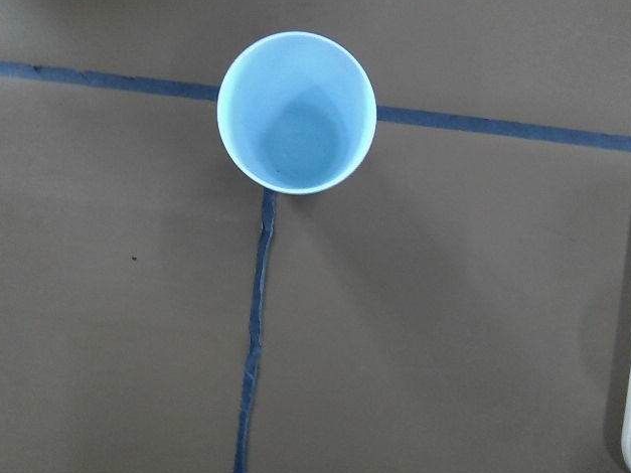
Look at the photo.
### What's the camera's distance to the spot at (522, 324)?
Looks like 31.0 cm.

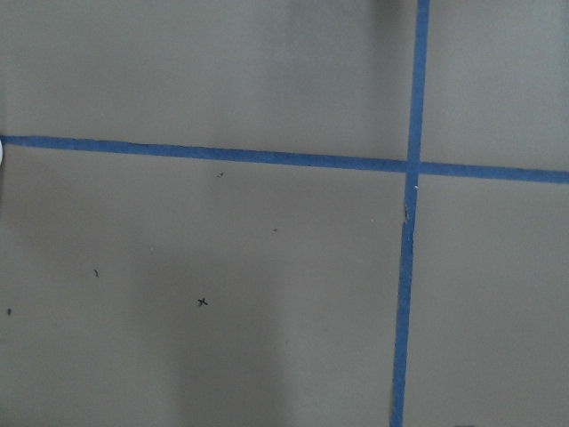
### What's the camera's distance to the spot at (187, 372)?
Looks like 34.2 cm.

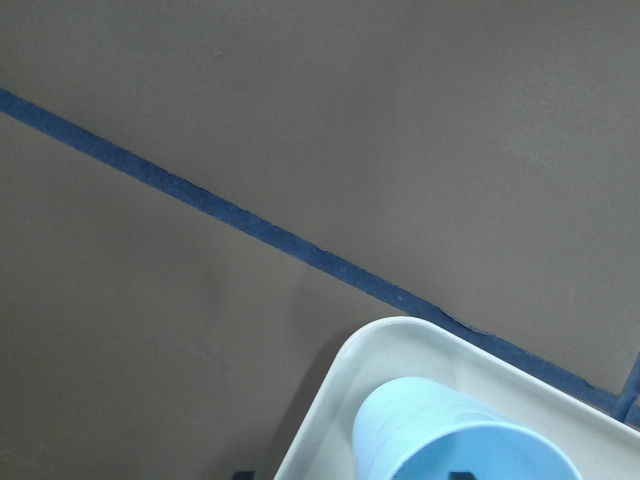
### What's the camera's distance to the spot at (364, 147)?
Looks like 22.9 cm.

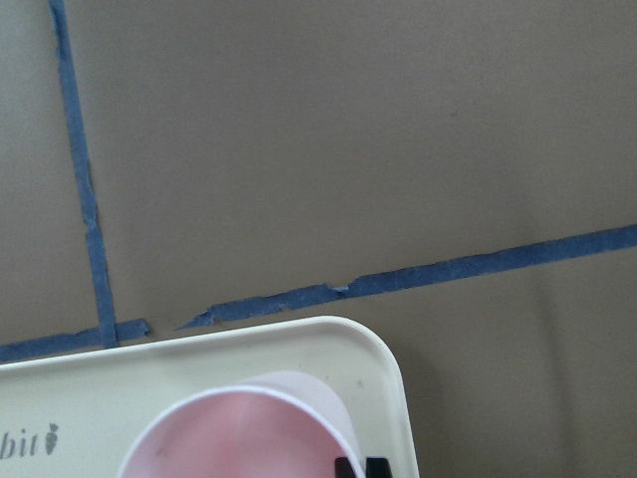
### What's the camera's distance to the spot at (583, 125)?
Looks like 21.9 cm.

